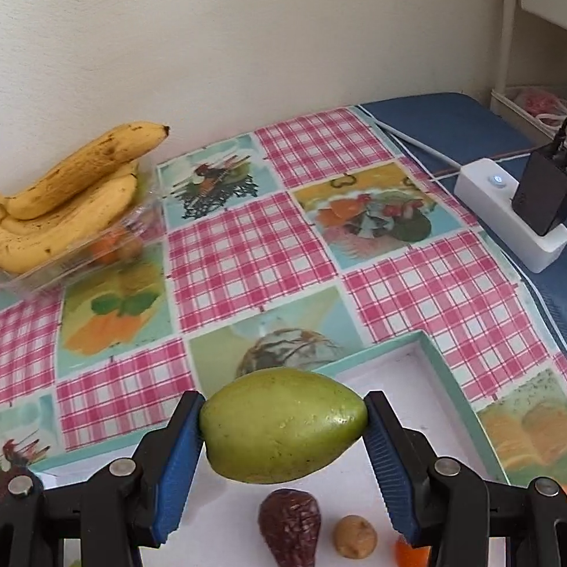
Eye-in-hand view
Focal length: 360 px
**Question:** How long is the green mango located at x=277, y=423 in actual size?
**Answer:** 4.9 cm

